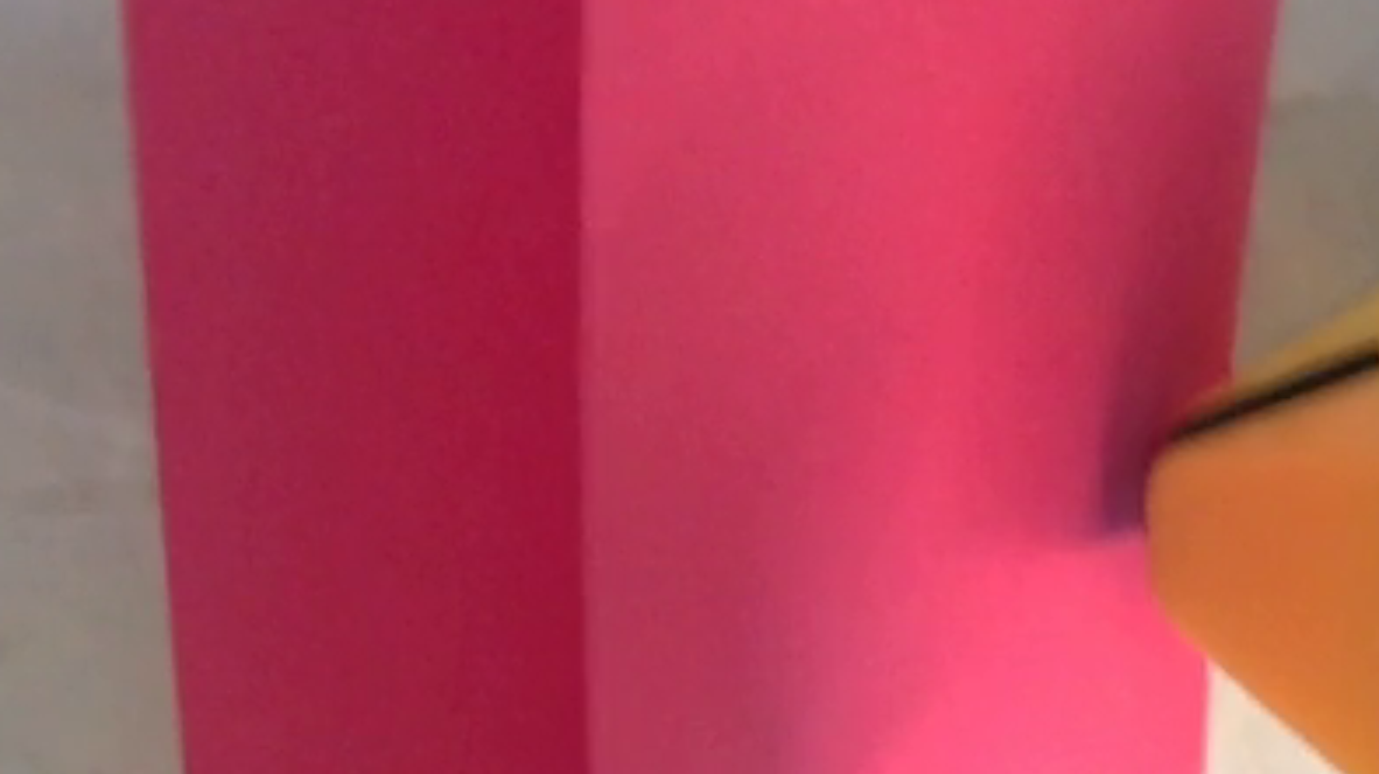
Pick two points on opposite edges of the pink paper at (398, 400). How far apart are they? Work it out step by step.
Actual size ≈ 2.7 cm
Edges: (157, 402), (574, 399)
Apparent size = √((574 - 157)² + (402 - 399)²) = 417 px
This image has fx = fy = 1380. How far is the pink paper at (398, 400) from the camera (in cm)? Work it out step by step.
Depth = focal length · actual size / apparent size = 1380 · 2.7 / 417 = 8.9 cm
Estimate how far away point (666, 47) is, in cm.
9.8
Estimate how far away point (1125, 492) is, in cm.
13.1
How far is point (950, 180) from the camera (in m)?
0.11
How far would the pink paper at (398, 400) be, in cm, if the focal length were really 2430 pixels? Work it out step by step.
Depth = focal length · actual size / apparent size = 2430 · 2.7 / 417 = 15.7 cm
